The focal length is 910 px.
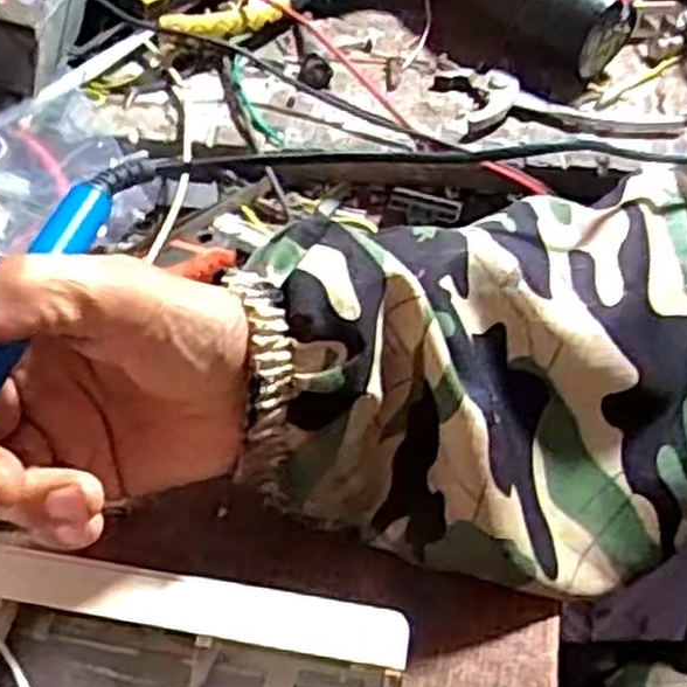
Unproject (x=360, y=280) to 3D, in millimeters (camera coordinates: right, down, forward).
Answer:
(6, -22, 317)

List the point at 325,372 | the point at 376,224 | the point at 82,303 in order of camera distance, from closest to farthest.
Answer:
the point at 82,303 → the point at 325,372 → the point at 376,224

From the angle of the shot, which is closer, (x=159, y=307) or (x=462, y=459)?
(x=159, y=307)

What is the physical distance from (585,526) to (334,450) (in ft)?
0.367

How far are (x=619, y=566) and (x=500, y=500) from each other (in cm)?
6.5

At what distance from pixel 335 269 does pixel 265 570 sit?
13.2 cm

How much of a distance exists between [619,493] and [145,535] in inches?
7.68

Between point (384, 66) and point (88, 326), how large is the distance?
31.2 centimetres

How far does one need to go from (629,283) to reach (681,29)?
0.257m

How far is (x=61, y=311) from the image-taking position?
271 millimetres

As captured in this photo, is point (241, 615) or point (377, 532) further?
point (377, 532)

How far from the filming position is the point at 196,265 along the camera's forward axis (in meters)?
0.443

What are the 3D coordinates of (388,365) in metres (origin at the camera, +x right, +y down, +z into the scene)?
(0.017, 0.008, 0.335)

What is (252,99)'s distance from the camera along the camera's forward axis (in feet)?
1.678

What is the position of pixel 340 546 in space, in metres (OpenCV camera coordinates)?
(-0.001, 0.083, 0.374)

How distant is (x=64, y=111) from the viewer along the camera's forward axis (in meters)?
0.504

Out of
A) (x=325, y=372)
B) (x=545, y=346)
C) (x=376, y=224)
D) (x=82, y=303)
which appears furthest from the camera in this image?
(x=376, y=224)

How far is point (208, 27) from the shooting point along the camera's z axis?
50.7cm

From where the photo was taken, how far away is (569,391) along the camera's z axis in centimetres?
35.6

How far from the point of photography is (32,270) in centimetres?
26.7

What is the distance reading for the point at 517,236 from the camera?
1.175 feet

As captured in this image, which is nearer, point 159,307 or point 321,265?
point 159,307

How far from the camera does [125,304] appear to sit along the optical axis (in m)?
0.279
